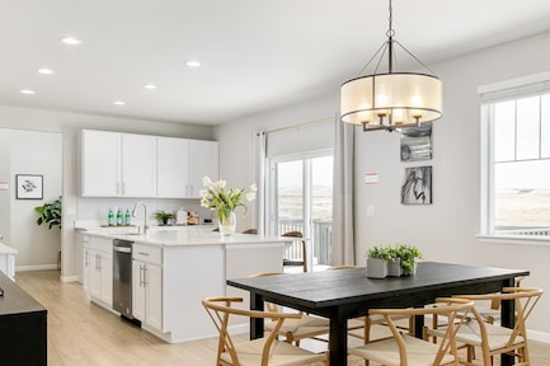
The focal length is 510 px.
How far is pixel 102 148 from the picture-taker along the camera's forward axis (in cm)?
754

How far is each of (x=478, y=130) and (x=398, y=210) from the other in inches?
46.4

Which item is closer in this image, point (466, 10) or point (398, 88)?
point (398, 88)

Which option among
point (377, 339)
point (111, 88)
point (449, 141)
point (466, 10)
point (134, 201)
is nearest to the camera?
point (377, 339)

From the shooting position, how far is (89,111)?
764 centimetres

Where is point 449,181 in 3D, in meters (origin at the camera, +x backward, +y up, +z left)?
(-4.93, 0.01, -1.68)

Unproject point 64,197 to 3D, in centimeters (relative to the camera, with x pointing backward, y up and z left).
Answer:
(-759, -22, 311)

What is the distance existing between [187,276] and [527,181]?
10.1 ft

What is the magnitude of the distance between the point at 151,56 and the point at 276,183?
10.0 ft

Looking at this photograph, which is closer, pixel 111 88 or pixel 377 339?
pixel 377 339

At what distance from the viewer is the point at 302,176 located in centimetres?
698

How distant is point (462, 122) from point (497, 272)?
6.87ft

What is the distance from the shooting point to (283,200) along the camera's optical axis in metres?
7.32

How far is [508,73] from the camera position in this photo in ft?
14.8

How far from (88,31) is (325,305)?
3182 mm

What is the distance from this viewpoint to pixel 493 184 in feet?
15.4

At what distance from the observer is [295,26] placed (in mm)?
4115

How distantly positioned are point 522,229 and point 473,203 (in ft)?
1.57

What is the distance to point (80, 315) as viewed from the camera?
5312 millimetres

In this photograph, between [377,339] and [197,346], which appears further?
[197,346]

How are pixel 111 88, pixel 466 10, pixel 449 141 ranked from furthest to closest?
pixel 111 88, pixel 449 141, pixel 466 10

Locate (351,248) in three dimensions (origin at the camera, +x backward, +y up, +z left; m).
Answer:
(-5.82, -0.75, -0.87)

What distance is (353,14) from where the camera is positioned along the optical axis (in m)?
3.87
